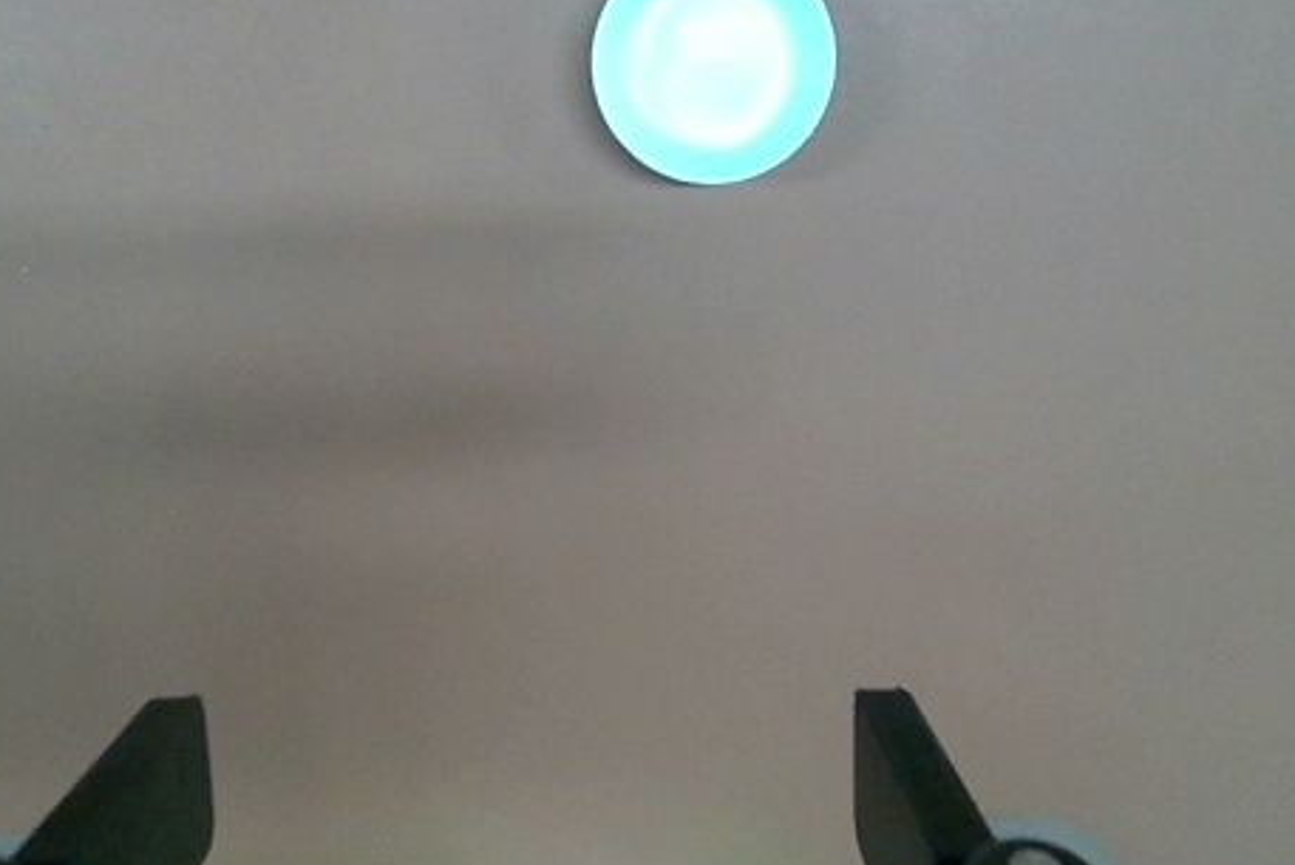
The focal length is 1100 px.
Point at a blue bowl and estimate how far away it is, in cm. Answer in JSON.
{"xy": [715, 60], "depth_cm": 57.5}
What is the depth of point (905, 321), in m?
0.606
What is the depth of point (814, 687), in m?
0.655
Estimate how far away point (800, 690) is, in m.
0.656
